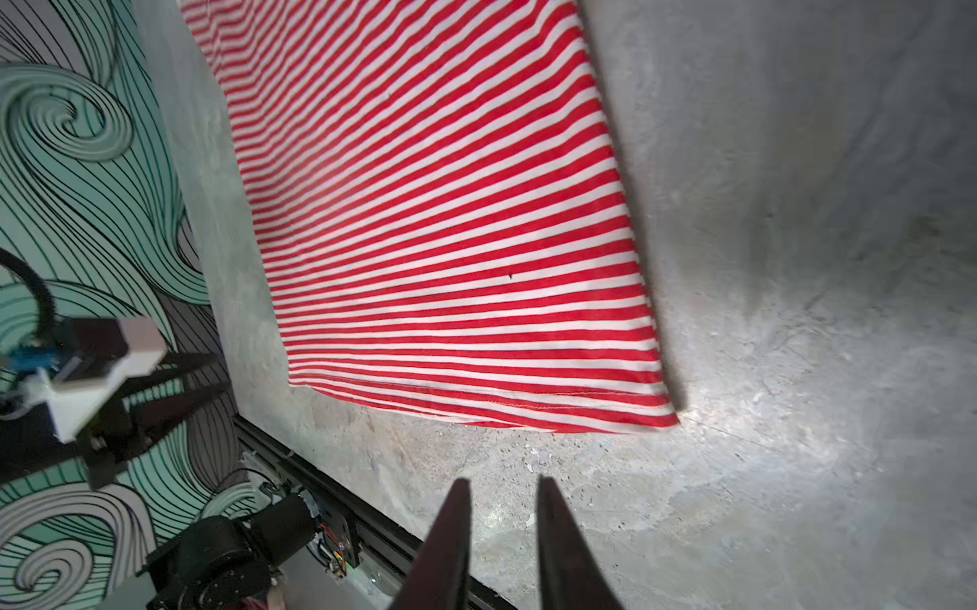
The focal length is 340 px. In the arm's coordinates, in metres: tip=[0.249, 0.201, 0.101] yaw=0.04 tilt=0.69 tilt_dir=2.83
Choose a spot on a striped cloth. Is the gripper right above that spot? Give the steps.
Striped cloth: pixel (419, 123)
Spot straight below the gripper: (614, 372)
Error right in the picture ≈ -0.126 m
Error up in the picture ≈ 0.118 m
Picture right, in the arm's axes = (cos(yaw), sin(yaw)) = (cos(0.04), sin(0.04)) = (0.999, 0.040)
Picture up, in the arm's axes = (-sin(yaw), cos(yaw)) = (-0.040, 0.999)
Move = error right * picture right + error up * picture up = -0.126 * (0.999, 0.040) + 0.118 * (-0.040, 0.999) = (-0.131, 0.113) m
New position = tip + move = (0.249, 0.201) + (-0.131, 0.113) = (0.118, 0.314) m
Distance to move = sqrt((-0.131)^2 + 0.113^2) = 0.173 m
Lined up (within 0.02 m)? 0.173 >= 0.02, so no
